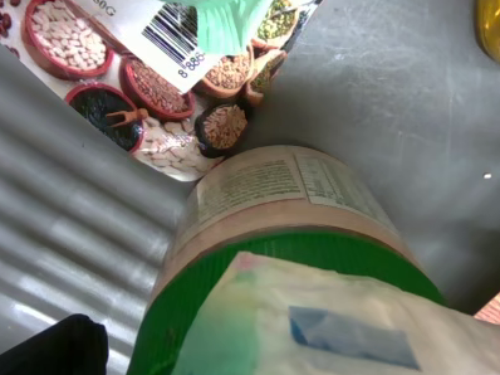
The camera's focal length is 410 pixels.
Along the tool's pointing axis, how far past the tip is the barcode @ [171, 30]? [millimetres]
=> ~30 millimetres
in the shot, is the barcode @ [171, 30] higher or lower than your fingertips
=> higher
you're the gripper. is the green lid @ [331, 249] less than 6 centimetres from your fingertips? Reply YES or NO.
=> YES
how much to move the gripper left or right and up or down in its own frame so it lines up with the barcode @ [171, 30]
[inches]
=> 0.8 inches to the left, 2.5 inches up
